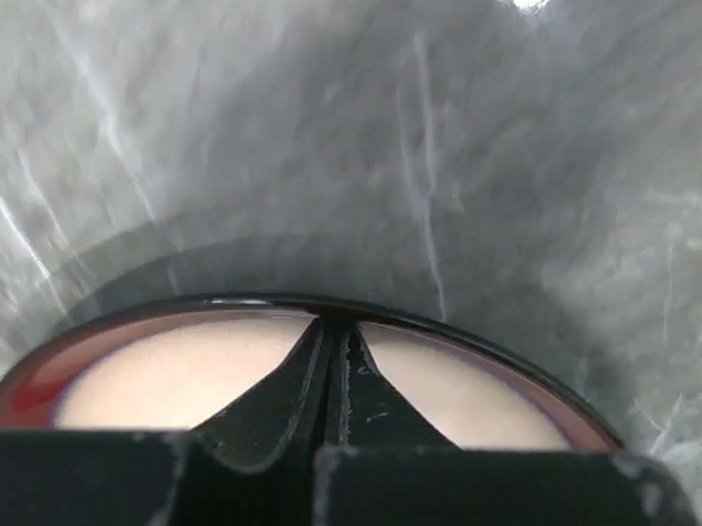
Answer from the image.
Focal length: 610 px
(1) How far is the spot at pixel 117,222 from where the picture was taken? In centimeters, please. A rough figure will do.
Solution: 15 cm
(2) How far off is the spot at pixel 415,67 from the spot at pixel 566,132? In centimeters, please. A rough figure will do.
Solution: 3 cm
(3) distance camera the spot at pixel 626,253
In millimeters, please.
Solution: 142 mm
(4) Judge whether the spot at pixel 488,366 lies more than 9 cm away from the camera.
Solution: yes
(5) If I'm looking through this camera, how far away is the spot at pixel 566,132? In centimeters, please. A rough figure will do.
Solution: 12 cm
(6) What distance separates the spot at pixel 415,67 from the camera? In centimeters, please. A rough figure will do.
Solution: 12 cm
